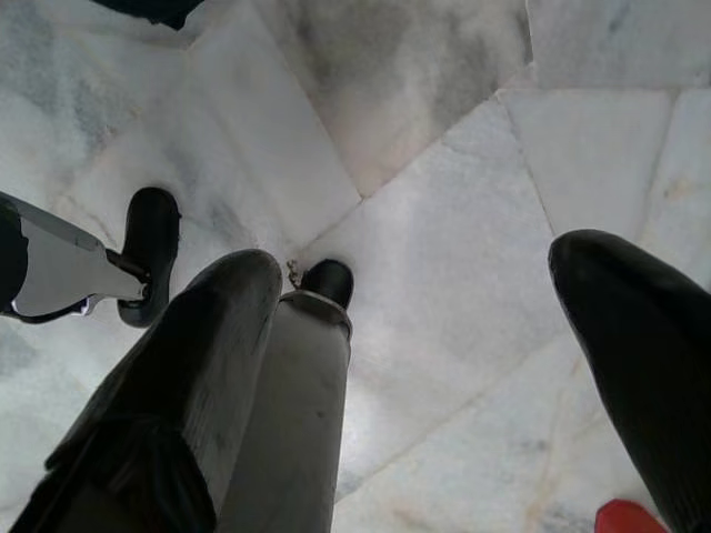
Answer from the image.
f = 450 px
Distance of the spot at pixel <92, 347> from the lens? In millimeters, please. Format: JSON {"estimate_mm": 630}
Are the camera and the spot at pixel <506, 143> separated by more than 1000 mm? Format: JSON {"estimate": false}
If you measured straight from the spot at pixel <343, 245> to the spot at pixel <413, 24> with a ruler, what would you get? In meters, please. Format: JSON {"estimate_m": 0.297}
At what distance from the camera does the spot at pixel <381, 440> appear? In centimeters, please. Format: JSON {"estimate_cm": 65.1}
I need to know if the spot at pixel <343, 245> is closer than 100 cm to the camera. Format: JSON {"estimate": true}
